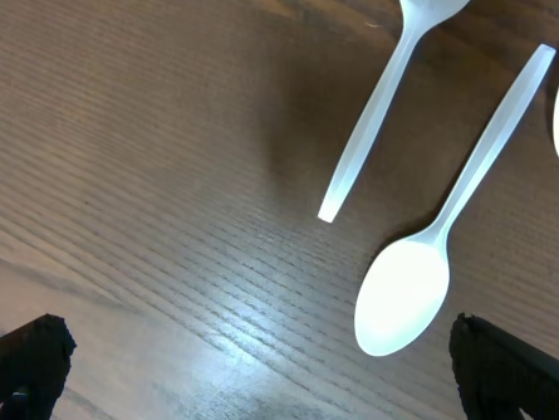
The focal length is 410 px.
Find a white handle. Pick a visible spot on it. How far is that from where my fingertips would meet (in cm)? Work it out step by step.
Where the fingertips would meet: at (251, 339), depth ≈ 9.5 cm
White handle: at (371, 120), depth ≈ 20.6 cm
Forward = object depth - fingertip depth = 20.6 - 9.5 = 11.1 cm
Right of the fingertips ≈ 5.9 cm
Down from the fingertips ≈ -7.1 cm
Distance = sqrt(forward^2 + right^2 + down^2) = sqrt(11.1^2 + 5.9^2 + (-7.1)^2) = 14.4 cm
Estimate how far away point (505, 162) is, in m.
0.196
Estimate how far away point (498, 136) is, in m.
0.196
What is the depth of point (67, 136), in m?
0.237
